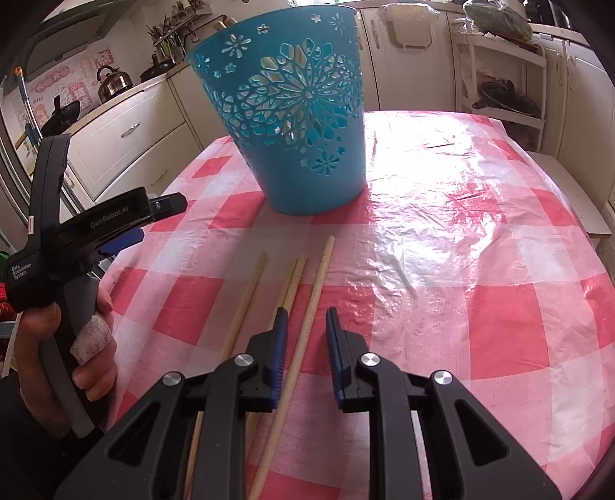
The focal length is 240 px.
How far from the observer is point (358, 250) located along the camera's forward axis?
0.522 feet

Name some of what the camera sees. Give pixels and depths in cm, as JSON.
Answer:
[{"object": "teal cut-out basket", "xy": [296, 115], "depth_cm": 12.8}]

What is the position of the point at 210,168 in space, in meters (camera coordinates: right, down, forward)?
(-0.149, -0.138, 0.326)

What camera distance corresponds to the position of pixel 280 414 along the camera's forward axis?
100mm

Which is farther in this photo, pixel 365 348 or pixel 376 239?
pixel 376 239

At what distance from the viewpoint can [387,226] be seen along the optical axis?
16.7 cm

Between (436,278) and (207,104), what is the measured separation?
1.43 m

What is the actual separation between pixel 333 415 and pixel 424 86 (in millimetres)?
1148

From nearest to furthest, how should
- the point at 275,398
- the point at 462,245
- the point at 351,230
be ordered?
the point at 275,398
the point at 462,245
the point at 351,230

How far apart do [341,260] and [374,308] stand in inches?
1.67

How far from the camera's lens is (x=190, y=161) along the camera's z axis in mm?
1256

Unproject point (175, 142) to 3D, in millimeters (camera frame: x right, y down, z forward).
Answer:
(-776, -677, 1114)

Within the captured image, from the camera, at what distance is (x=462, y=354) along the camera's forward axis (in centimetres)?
9.4

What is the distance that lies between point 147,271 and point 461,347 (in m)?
0.27

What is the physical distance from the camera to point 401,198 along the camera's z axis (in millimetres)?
183

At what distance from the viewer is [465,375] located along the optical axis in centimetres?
8.6

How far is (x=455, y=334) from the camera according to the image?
4.03 inches

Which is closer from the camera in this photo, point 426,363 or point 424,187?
point 426,363
